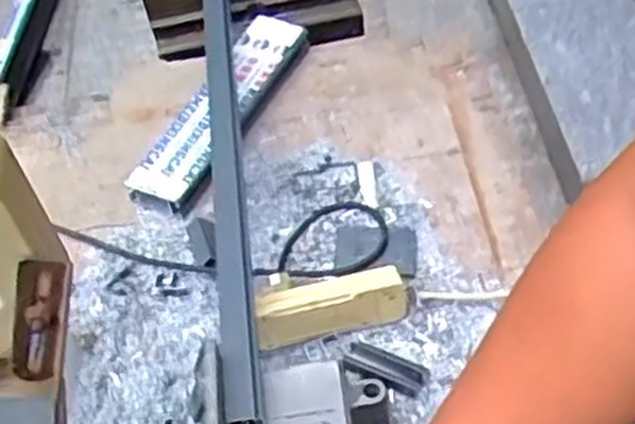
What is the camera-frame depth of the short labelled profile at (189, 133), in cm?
108.5
